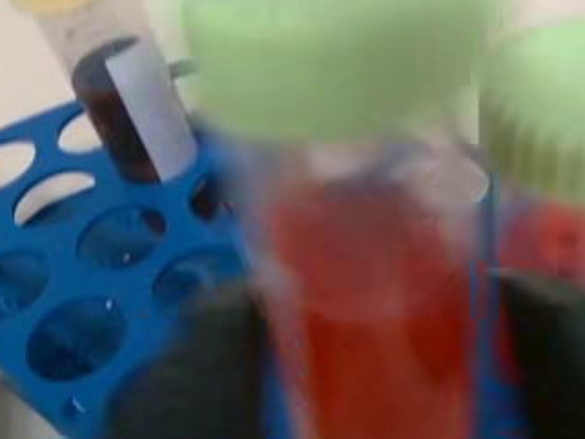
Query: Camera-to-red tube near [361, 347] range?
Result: The distance between the lens and the red tube near [361, 347] is 10.4 centimeters.
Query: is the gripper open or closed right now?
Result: it's not fully closed, since its two dark fingers are apart.
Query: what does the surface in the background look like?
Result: it's a plain, pale whitish surface.
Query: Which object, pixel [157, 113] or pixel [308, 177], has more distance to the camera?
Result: Of the two, pixel [157, 113] and pixel [308, 177], the farther is pixel [157, 113].
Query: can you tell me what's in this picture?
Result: it's a close, blurry view of capped tubes with red or dark contents near a blue rack with round holes, with dark gripper fingers at the bottom.
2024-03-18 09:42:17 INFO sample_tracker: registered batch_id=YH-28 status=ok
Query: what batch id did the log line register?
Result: YH-28
